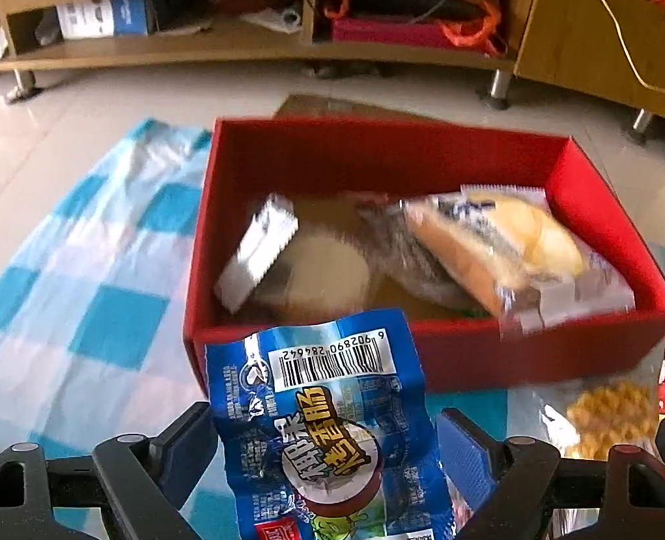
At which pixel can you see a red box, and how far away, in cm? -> column 462, row 366, 25 cm
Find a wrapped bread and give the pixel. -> column 507, row 249
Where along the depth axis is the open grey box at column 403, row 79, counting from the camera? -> I can't find the open grey box in this picture.
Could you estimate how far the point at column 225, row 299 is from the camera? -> About 25 cm.
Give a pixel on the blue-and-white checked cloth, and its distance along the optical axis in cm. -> column 58, row 320, 29 cm
